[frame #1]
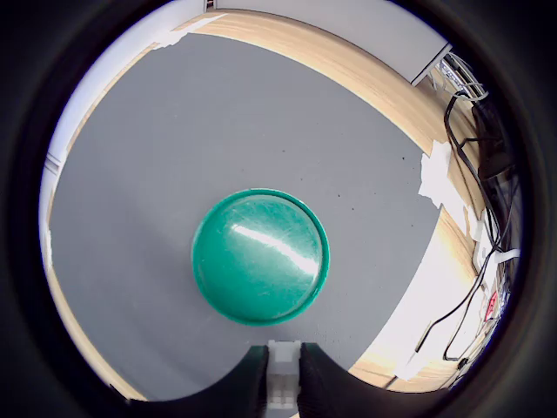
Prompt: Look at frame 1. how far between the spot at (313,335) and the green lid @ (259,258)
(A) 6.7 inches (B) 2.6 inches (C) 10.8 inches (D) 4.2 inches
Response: B

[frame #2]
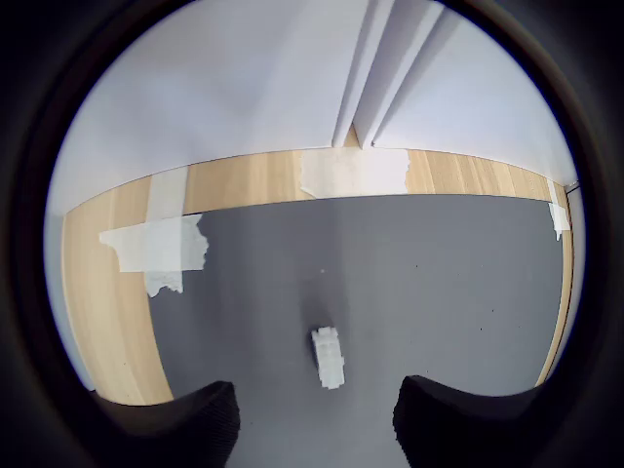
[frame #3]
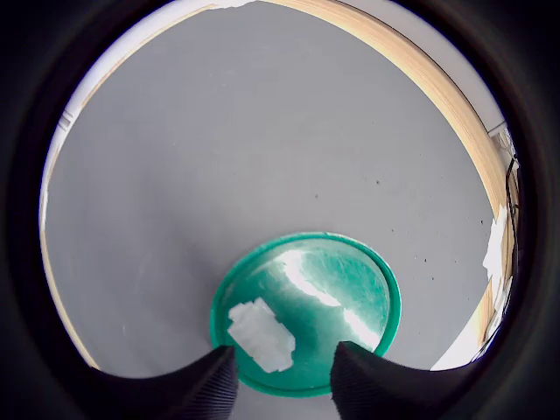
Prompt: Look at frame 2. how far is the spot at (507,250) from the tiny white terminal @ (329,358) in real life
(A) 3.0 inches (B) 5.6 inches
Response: B

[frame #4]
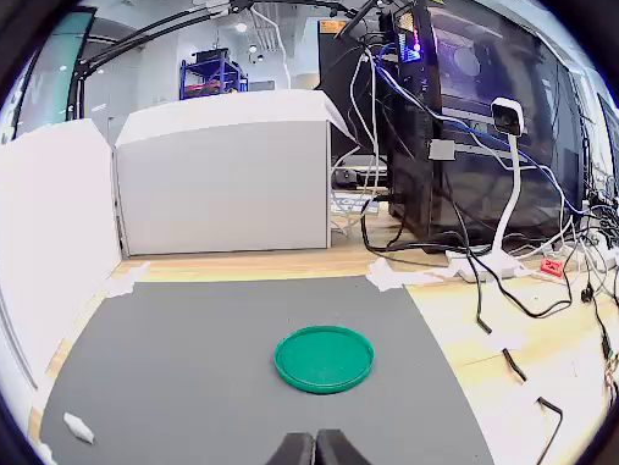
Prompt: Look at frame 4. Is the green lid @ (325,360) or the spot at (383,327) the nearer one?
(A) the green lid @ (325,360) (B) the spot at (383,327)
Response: A

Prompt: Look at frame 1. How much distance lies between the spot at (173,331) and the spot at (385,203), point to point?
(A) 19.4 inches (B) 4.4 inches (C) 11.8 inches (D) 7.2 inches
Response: D

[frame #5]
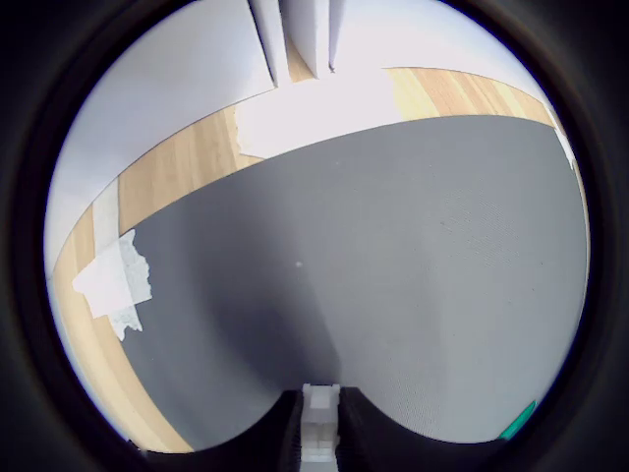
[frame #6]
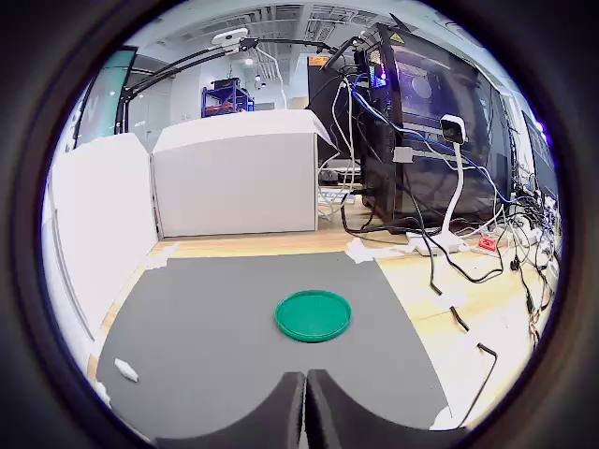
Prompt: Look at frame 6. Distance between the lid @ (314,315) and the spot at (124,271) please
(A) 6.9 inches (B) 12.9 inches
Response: B

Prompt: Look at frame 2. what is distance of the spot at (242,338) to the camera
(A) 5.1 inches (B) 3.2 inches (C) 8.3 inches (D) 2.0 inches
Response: A

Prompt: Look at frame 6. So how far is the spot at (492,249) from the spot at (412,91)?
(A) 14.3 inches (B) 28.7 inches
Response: A

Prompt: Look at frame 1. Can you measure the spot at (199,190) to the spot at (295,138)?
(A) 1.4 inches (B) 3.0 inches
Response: B

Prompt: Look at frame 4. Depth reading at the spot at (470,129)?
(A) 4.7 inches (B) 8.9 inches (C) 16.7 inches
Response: C

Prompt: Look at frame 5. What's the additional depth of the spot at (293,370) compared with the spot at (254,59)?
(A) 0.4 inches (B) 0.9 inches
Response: B

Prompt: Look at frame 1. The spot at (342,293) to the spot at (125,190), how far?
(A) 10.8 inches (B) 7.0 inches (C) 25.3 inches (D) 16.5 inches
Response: B

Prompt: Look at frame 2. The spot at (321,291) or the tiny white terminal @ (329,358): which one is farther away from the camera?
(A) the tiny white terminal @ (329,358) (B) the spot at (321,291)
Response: B

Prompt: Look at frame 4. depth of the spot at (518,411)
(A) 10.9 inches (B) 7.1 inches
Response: B

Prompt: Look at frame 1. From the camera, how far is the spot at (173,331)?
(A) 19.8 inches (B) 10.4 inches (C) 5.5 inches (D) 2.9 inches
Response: C

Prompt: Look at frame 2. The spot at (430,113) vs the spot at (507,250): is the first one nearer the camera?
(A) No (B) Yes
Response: B

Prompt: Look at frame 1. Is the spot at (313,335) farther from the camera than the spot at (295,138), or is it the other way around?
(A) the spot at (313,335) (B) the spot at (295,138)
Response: B

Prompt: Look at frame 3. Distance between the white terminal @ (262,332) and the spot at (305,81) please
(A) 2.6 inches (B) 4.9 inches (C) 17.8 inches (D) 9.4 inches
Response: B

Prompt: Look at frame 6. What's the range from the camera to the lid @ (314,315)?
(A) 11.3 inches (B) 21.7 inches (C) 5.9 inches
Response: A

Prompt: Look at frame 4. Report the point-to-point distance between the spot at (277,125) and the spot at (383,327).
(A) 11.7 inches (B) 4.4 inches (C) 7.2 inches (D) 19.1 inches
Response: A

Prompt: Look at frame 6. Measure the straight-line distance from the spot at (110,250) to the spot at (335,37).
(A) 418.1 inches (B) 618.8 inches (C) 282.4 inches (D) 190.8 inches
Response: D

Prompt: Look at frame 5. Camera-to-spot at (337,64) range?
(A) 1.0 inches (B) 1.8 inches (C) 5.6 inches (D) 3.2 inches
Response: D

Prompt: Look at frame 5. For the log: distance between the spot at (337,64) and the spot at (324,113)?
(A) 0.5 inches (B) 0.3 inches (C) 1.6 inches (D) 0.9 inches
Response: D

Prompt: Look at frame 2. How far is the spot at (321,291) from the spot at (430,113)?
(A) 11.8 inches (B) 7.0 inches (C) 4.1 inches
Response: C

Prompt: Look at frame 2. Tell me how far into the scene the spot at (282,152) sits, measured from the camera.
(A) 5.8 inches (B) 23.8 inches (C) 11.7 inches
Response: A

